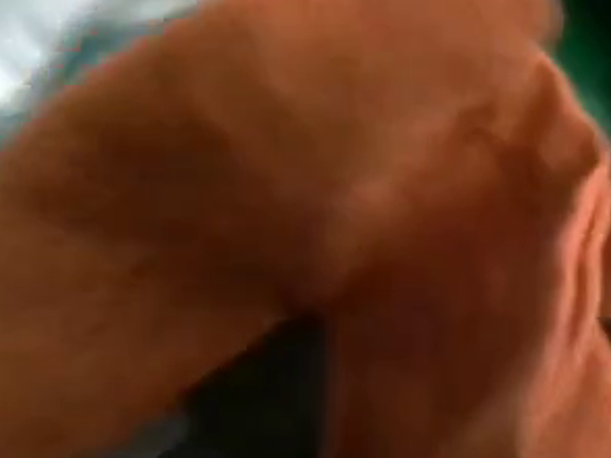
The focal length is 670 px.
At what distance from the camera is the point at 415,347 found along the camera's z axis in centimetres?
9.1

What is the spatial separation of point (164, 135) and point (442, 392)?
0.159 ft

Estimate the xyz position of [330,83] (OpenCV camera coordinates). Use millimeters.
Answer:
(3, -18, 84)

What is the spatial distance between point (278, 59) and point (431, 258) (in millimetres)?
34

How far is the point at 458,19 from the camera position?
0.083m

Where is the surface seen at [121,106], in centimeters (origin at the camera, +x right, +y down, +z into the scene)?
(-2.2, -1.5, 8.5)

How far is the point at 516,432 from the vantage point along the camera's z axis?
0.249ft

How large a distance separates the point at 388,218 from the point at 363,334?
0.017 meters

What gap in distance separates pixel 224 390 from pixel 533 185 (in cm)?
4.8

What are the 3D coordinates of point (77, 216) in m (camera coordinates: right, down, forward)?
(-0.029, -0.002, 0.092)

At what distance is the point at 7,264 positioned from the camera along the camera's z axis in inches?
3.61

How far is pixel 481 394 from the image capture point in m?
0.084

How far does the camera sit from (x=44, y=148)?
3.45 inches

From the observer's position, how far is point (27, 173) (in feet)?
0.292

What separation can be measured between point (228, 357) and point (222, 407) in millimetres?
18

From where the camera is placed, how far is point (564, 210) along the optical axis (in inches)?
3.36

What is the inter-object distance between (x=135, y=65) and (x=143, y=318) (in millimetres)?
33

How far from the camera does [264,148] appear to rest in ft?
0.282
